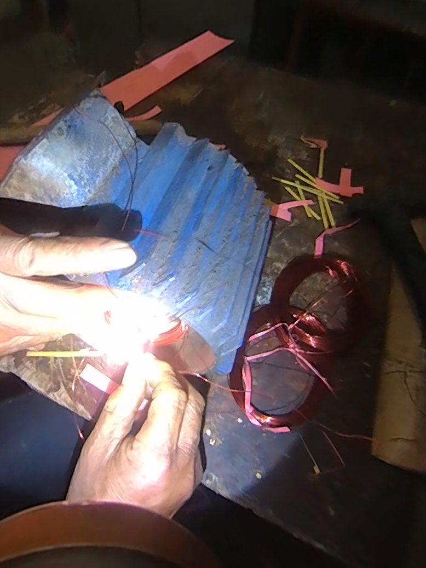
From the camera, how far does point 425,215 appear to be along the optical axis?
1.422 ft

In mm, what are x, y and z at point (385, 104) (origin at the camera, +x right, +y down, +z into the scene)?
(325, -337, 613)

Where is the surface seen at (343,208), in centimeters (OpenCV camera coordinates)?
(18.4, -10.6, 46.0)

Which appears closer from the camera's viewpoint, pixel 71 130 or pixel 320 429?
pixel 71 130

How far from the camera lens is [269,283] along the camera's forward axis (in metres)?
0.382

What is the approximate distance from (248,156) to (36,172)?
39.0 cm

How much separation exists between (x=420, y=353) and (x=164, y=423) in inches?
10.38

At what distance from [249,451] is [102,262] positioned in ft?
0.696

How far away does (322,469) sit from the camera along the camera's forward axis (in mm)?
276

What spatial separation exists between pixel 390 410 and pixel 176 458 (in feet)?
0.658

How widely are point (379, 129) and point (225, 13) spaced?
104.7cm

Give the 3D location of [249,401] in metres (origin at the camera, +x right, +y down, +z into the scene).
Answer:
(0.033, 0.106, 0.295)

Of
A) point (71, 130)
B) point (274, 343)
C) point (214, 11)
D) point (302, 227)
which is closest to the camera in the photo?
point (71, 130)

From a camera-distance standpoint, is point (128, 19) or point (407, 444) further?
point (128, 19)

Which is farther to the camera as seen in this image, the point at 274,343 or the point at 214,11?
the point at 214,11

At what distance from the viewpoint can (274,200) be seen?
46.0 centimetres

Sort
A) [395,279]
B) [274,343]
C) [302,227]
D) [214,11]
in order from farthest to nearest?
[214,11]
[302,227]
[395,279]
[274,343]

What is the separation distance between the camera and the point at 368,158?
0.522m

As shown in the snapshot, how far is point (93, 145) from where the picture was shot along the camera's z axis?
210 millimetres

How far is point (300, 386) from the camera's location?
12.42 inches

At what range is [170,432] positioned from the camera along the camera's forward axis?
8.28 inches

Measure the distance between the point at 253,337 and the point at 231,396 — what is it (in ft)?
0.210

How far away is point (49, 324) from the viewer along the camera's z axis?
0.644 feet
